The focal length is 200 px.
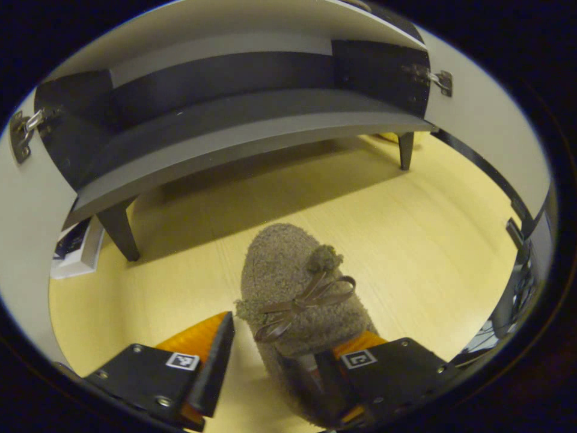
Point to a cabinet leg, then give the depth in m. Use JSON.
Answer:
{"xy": [118, 231], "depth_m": 0.145}

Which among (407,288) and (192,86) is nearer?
(407,288)

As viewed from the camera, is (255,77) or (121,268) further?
(255,77)

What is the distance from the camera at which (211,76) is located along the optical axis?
23.2 cm

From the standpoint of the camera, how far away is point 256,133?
0.143 metres

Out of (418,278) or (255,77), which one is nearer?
(418,278)

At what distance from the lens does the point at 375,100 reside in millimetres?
249

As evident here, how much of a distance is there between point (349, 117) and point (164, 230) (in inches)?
10.40

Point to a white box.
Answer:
(76, 246)

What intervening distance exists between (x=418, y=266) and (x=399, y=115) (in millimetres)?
221

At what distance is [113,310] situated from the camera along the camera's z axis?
125 millimetres

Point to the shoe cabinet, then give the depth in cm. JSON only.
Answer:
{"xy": [250, 135], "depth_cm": 14.1}

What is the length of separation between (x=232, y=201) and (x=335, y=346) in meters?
0.213

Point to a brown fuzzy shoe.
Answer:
[293,282]

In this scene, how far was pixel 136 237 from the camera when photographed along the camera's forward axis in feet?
0.643

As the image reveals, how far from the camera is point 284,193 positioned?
0.247 metres

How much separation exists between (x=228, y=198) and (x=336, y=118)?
172 mm

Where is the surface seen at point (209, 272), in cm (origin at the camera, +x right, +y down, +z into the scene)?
(-7.8, 6.5, 17.3)

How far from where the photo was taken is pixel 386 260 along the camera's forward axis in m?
0.182

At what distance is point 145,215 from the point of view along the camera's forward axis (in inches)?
8.73

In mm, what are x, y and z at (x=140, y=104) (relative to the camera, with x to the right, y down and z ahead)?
(-250, -230, 205)
